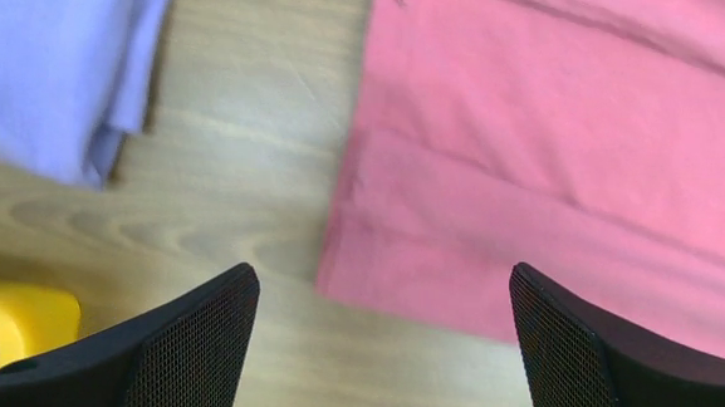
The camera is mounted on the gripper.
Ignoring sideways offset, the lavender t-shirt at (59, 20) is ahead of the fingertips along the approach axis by 10.3 centimeters.
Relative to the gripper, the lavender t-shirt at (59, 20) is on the left.
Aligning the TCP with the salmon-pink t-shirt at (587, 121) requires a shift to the right.
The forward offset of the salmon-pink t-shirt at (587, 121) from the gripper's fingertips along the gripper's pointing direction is 11.0 centimeters.
